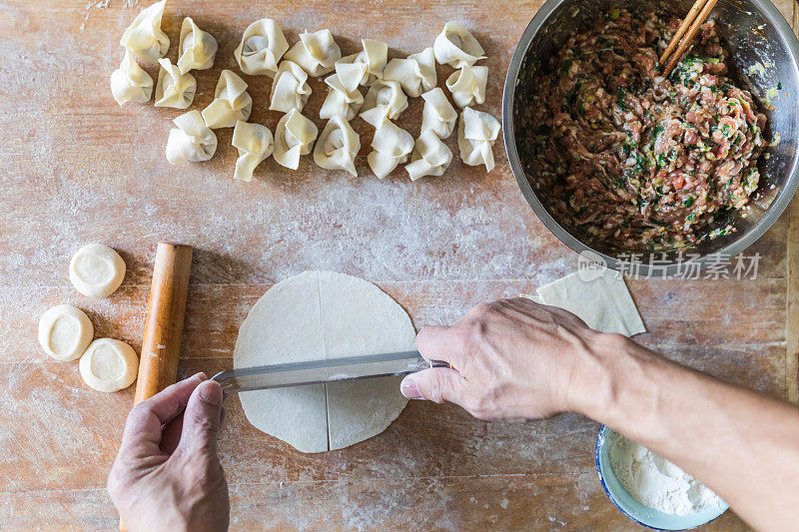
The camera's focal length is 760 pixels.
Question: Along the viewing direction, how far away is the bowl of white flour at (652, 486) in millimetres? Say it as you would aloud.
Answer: Seven hundred one millimetres

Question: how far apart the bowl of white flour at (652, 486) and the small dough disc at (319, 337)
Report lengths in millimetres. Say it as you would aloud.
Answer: Three hundred thirty-six millimetres

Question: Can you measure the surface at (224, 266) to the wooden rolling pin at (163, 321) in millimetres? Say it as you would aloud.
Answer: Seventy-seven millimetres

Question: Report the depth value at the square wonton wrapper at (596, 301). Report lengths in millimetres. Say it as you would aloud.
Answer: Seven hundred twenty-three millimetres

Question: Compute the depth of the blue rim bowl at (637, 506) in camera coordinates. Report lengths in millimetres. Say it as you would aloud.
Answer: Six hundred ninety-eight millimetres

